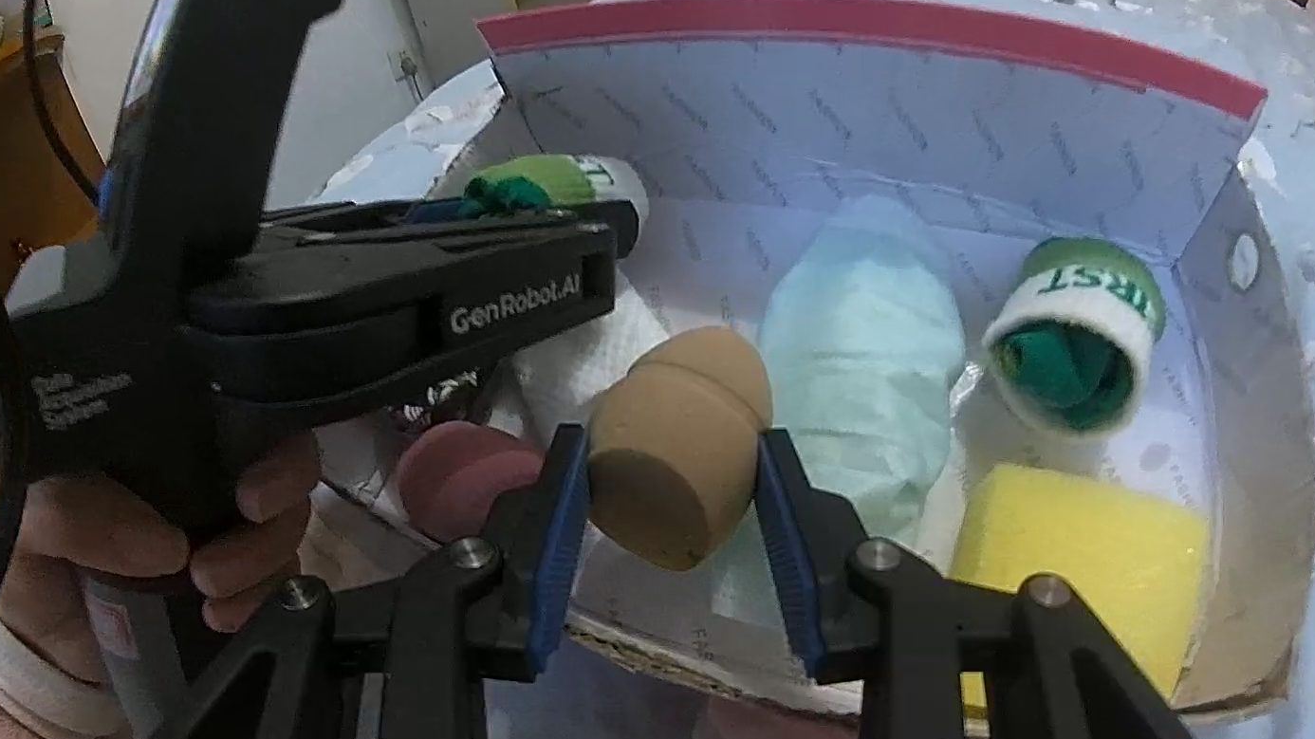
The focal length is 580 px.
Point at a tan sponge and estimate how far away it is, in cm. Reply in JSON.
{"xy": [677, 452], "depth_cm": 10.1}
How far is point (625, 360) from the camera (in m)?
0.17
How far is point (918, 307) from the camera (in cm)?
15.2
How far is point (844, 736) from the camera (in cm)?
9.3
